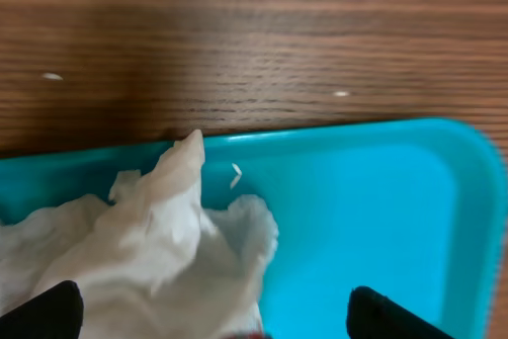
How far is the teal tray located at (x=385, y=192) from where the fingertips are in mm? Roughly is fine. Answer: roughly 110mm
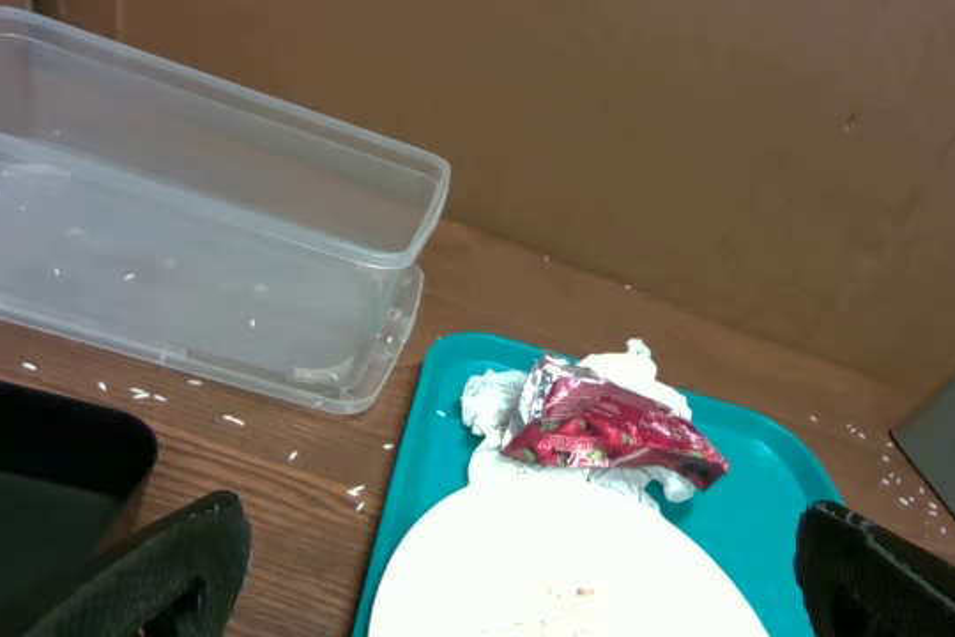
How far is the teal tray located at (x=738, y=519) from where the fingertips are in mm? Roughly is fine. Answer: roughly 316mm
